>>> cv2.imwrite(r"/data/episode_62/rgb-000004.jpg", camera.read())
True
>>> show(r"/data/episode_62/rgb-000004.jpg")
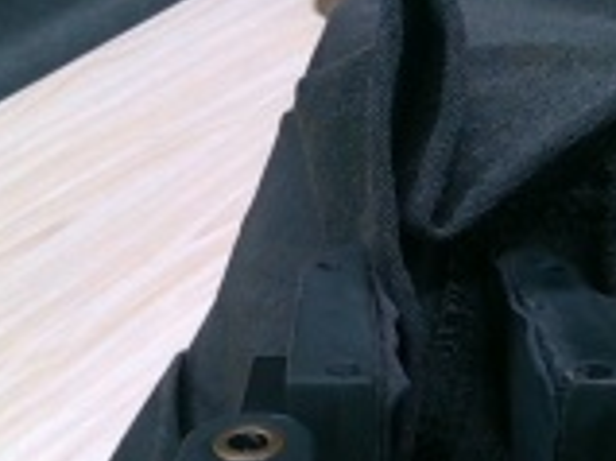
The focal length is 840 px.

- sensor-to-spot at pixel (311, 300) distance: 9.3 cm
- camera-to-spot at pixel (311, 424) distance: 7.7 cm
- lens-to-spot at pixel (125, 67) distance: 48.4 cm
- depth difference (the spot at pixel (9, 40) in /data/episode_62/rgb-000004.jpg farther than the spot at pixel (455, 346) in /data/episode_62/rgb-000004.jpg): 176.4 cm
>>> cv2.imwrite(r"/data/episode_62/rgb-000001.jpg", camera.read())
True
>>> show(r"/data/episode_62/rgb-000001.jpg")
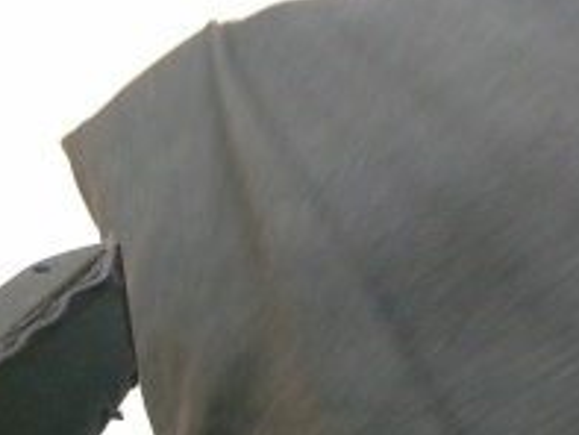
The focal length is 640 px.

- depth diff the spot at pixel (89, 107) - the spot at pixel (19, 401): 14.9 cm
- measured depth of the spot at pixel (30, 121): 22.0 cm
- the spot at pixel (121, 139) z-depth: 21.4 cm
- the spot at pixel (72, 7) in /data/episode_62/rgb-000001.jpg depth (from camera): 24.6 cm
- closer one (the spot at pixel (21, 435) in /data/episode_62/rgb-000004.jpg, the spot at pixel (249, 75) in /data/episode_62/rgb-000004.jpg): The spot at pixel (21, 435) in /data/episode_62/rgb-000004.jpg
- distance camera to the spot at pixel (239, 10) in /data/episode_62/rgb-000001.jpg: 23.8 cm
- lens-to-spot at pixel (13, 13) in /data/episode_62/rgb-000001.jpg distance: 24.8 cm
